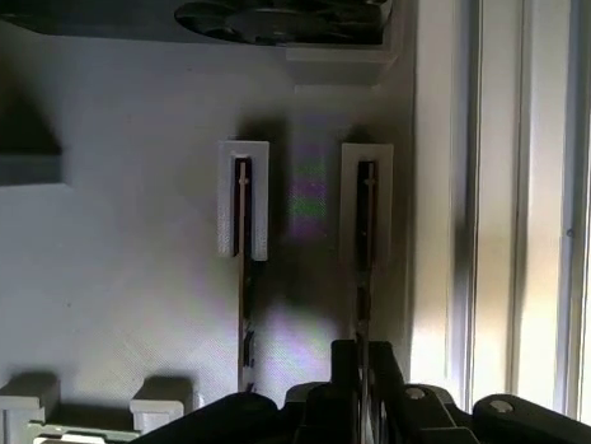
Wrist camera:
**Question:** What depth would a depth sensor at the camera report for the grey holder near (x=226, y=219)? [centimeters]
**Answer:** 14.8 cm.

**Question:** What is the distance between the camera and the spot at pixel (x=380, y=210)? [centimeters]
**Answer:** 16.4 cm.

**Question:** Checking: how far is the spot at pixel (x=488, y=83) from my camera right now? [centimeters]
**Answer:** 16.4 cm.

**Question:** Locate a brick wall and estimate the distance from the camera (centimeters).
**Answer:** Not found.

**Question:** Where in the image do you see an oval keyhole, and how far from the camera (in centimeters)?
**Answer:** Not found.

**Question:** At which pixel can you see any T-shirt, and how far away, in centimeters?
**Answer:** Not visible.

